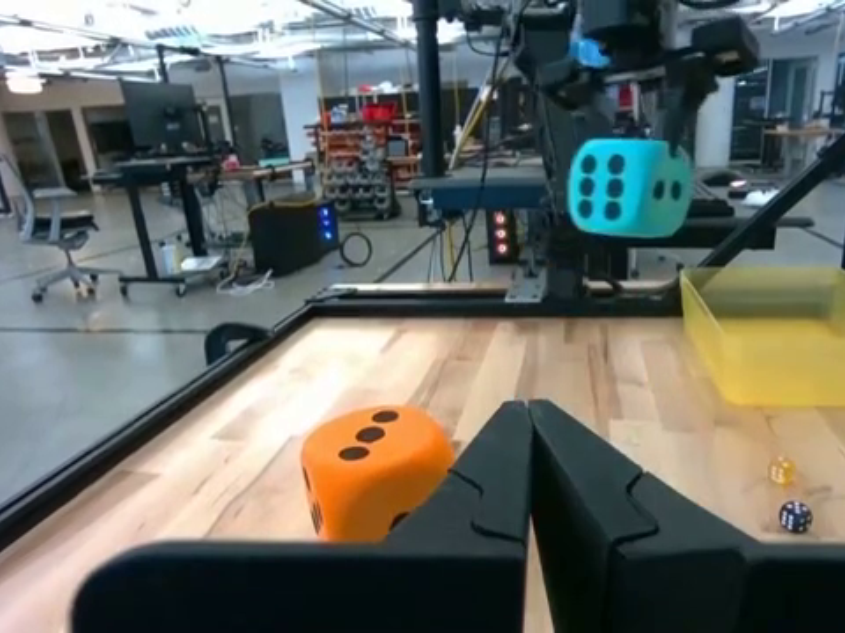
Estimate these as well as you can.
Measured against the claw, the orange-red die at (375, 456) lies left.
The approach-axis offset between the TCP and the orange-red die at (375, 456) is 17.5 centimetres.
Distance from the claw tips to the teal die at (631, 196) is estimated at 39.7 centimetres.
